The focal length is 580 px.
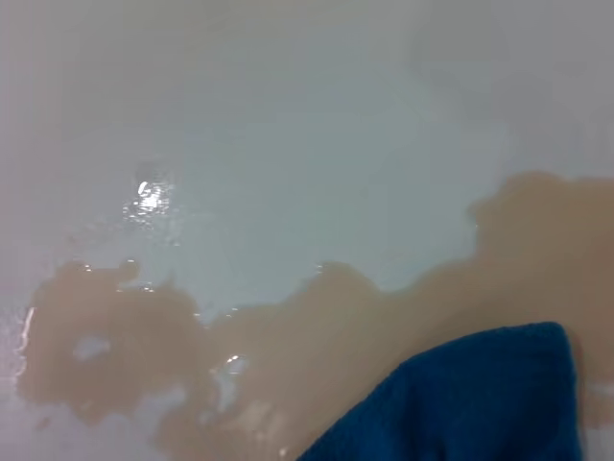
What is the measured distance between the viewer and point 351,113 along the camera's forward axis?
248 millimetres

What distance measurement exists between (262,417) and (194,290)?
59mm

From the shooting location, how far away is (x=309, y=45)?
0.864 ft

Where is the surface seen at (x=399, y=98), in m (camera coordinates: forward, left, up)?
(0.245, -0.036, 0.056)

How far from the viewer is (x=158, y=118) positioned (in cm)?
26.9

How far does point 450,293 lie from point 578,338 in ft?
0.155

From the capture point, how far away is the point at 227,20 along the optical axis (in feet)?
0.909

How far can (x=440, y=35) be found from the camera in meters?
0.248

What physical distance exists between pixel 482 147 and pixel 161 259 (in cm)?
14.2

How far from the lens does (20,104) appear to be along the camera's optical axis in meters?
0.295

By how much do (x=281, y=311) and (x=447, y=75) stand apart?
0.392 feet

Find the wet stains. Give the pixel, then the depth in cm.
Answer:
(317, 336), 23.2 cm

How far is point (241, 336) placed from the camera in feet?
0.784

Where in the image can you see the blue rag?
[470,404]

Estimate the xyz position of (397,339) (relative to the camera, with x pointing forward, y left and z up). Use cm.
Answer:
(22.5, -3.3, -4.2)

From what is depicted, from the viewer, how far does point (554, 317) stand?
0.711ft
